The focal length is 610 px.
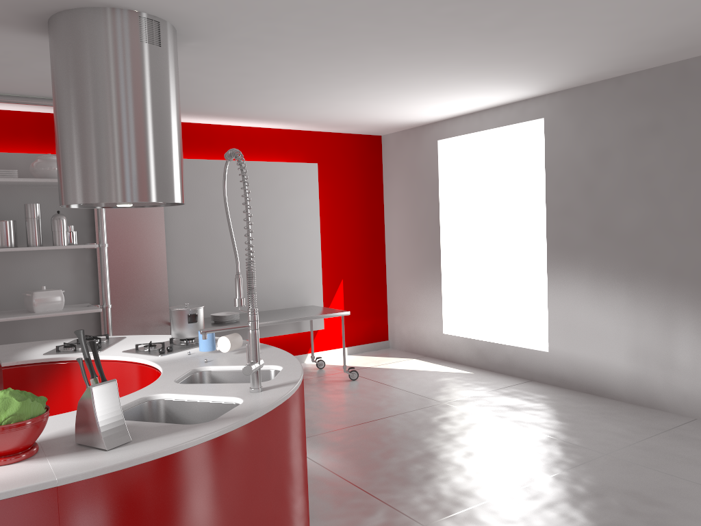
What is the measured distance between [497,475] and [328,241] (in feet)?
12.8

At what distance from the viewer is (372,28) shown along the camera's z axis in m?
3.42

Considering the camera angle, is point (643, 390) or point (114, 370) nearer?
point (114, 370)

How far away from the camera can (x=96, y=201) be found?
3.00m

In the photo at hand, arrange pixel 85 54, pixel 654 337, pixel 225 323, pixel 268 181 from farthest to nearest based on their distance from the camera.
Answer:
pixel 268 181, pixel 225 323, pixel 654 337, pixel 85 54

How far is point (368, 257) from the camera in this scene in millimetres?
7312

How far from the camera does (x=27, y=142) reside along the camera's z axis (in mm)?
5268

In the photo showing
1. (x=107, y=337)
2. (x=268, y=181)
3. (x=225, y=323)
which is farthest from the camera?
(x=268, y=181)

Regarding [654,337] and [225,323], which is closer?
[654,337]

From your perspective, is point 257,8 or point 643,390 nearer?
point 257,8

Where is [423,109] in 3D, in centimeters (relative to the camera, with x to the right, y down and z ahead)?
(70, -147, 582)

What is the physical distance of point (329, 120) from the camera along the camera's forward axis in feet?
20.5

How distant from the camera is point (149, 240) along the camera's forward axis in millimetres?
5504

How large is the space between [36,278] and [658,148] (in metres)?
5.05

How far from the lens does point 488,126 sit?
19.5 ft

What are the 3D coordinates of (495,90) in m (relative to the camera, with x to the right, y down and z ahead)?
(1.22, -1.45, 5.11)

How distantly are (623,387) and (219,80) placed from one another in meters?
3.97

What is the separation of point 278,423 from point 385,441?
7.29 feet

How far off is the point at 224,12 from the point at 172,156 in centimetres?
78

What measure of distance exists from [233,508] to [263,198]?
15.0 feet

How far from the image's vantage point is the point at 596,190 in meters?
5.00

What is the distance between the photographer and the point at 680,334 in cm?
450

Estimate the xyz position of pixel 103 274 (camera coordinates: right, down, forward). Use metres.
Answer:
(-2.05, 0.10, 5.04)
